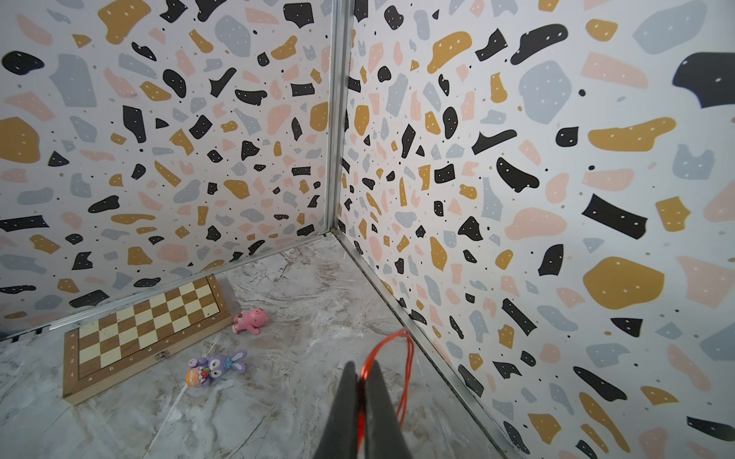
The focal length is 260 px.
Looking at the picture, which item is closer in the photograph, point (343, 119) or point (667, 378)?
point (667, 378)

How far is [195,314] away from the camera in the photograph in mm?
506

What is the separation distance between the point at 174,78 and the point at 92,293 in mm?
466

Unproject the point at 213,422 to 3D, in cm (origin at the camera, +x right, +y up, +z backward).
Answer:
(-23.7, -28.9, -41.0)

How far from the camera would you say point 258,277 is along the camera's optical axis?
24.63 inches

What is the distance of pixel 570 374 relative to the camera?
350 mm

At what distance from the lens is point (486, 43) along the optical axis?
1.096 ft

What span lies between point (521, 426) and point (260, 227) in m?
0.687

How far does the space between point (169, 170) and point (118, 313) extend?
0.271 metres

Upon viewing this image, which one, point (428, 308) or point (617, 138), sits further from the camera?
point (428, 308)

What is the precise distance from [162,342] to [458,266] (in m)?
0.547

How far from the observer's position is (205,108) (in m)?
0.499

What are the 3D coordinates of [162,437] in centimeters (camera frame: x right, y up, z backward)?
(-30.1, -29.6, -38.9)

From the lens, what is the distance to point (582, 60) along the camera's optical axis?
26.5cm

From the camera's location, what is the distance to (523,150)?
1.085 ft

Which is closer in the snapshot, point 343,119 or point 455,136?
point 455,136

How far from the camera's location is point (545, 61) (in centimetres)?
28.9
